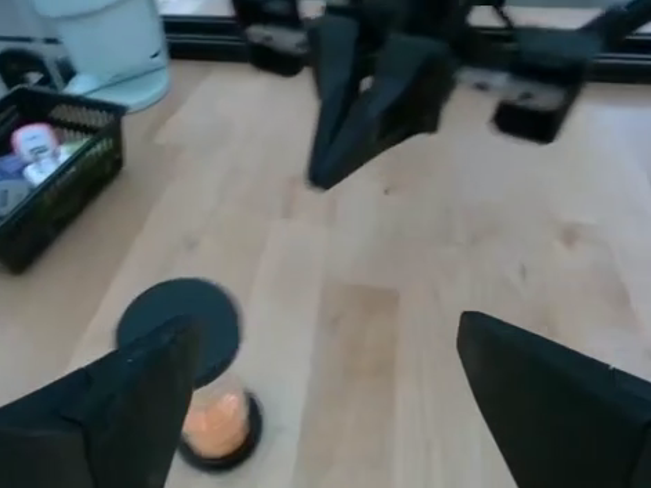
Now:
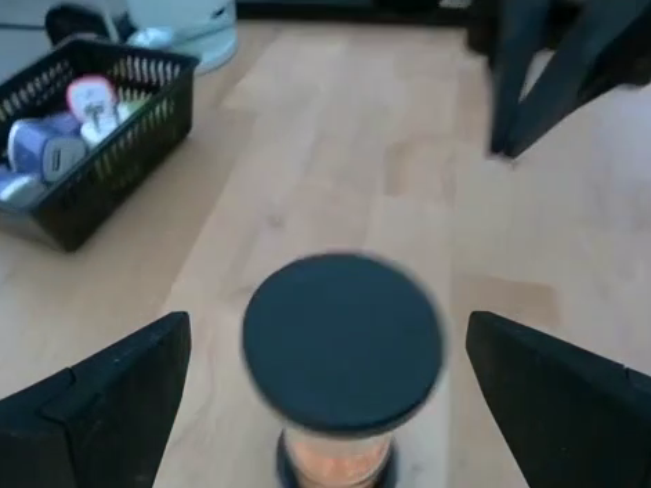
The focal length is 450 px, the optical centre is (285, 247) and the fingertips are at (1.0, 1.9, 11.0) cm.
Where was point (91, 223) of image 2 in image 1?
[35, 249]
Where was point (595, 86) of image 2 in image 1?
[398, 133]
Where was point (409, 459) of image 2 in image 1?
[272, 423]
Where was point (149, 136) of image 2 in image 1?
[86, 173]
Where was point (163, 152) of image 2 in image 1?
[101, 184]
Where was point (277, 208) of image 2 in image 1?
[193, 231]
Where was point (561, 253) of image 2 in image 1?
[410, 264]
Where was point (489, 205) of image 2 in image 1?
[363, 225]
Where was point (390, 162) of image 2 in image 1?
[287, 190]
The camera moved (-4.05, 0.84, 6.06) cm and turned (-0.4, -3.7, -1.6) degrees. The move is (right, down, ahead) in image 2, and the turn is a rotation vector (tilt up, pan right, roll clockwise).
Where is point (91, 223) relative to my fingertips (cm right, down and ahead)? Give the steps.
In image 1: (35, 249)
Lens distortion: small, but the shift is too small to rely on once the turn is undone
Estimated depth ≈ 25.7 cm
Right of the camera = (x - centre x) × depth / focal length = (91 - 285) × 25.7 / 450 = -11.1 cm
Down from the camera = (y - centre y) × depth / focal length = (223 - 247) × 25.7 / 450 = -1.4 cm
Offset = (right, down, depth) - fingertips = (-11.1, -1.4, 25.7) - (1.0, 1.9, 11.0) = (-12.1, -3.3, 14.7) cm
Between the fingers? no
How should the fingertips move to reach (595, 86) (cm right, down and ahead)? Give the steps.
In image 1: (398, 133)
Lens distortion: small
Without the rotation = (398, 133) rotated by (0.4, 3.7, 1.6) degrees = (433, 131)
Parallax in x = 433 - 595 = -162 px
Pixels from centre = 433 - 285 = 148 px
Depth = (focal length × move right - pixels from centre × move ahead) / parallax = (450 × (-4.05) - 148 × 6.06) / (-162) = (-1822.5 - 896.88) / (-162) = -2719.38 / (-162) = 16.8 cm
Right of the camera ≈ 11.7 cm
Down from the camera ≈ -6.1 cm
Offset = (right, down, depth) - fingertips = (11.7, -6.1, 16.8) - (1.0, 1.9, 11.0) = (10.7, -8.0, 5.8) cm
Between the fingers? no
